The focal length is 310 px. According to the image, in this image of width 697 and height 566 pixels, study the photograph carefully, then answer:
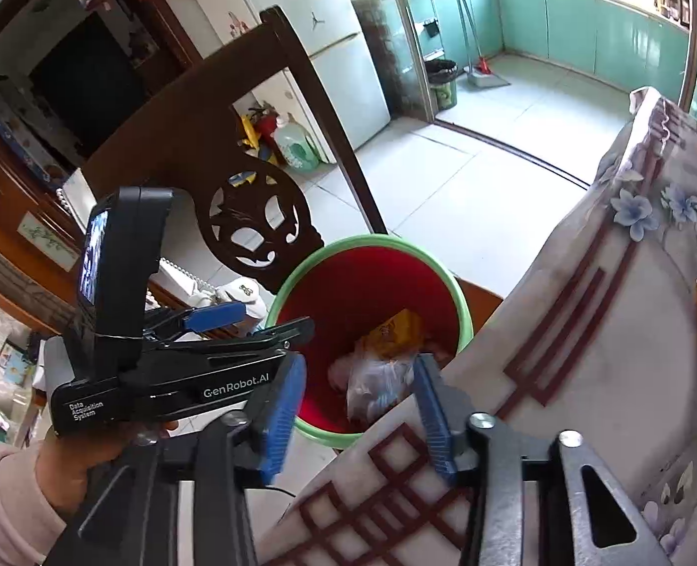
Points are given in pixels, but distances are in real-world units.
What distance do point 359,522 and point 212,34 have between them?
1.964m

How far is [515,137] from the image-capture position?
1286 mm

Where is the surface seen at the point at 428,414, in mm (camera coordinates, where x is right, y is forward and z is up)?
(25, 90, -42)

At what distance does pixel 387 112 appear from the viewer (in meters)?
1.578

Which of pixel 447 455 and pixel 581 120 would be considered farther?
pixel 581 120

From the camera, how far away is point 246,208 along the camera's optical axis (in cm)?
41.9

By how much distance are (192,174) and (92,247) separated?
0.292m

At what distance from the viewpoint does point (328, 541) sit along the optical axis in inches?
6.32

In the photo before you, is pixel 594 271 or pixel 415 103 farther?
pixel 415 103

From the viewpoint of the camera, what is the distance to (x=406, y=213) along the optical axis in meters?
1.267

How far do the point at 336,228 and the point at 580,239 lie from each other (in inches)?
46.90

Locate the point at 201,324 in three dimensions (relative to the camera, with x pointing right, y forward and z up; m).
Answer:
(-0.114, 0.218, -0.032)

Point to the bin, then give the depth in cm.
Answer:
(369, 244), 37.4 cm

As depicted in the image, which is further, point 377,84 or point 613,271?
point 377,84

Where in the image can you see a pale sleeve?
[14, 493]

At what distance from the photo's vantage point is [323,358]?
0.472m

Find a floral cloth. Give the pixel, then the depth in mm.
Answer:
[604,343], 164 mm

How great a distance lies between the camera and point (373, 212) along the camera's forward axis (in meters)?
0.548

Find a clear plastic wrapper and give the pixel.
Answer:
[374, 383]

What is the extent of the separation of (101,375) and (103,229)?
6.0 cm

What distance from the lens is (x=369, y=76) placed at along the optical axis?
1.352 metres
